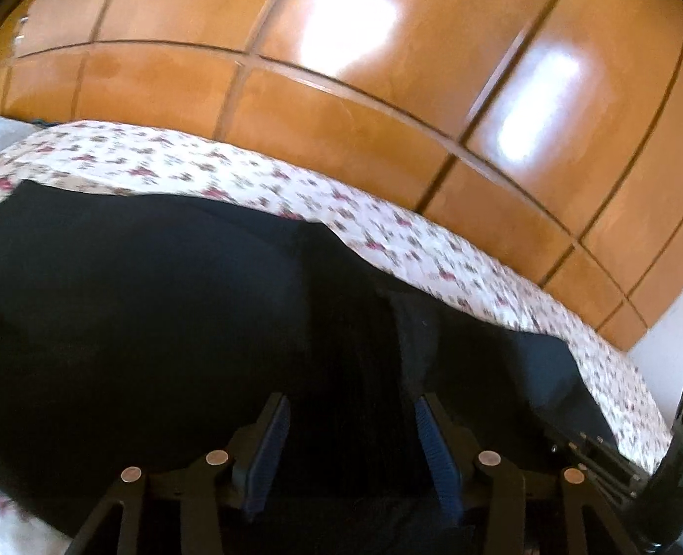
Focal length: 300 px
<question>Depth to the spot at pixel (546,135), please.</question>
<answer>approximately 17.7 in</answer>
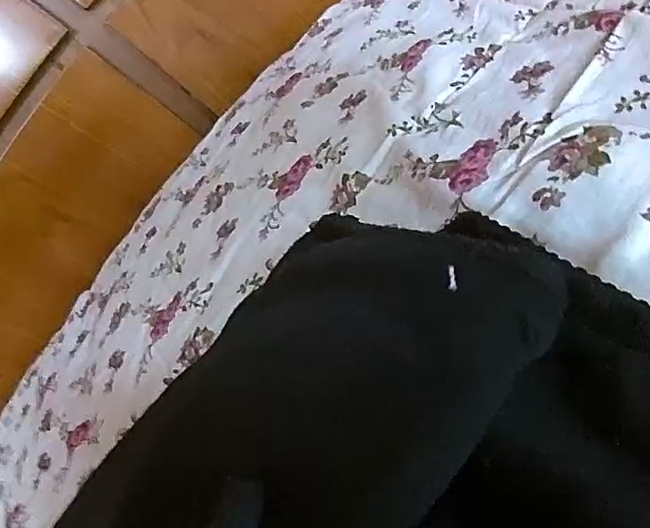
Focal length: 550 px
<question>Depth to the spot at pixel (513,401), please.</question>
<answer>approximately 4.5 in</answer>
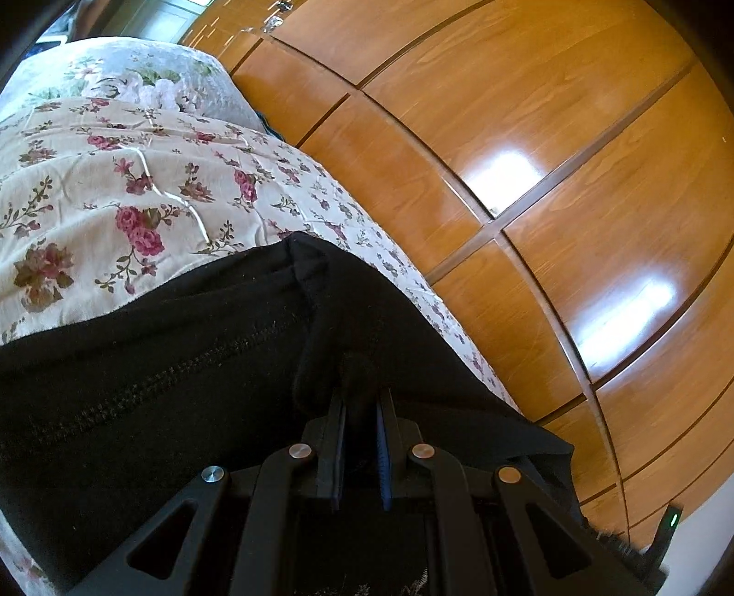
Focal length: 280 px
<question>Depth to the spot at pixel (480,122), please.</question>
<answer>approximately 16.5 in</answer>
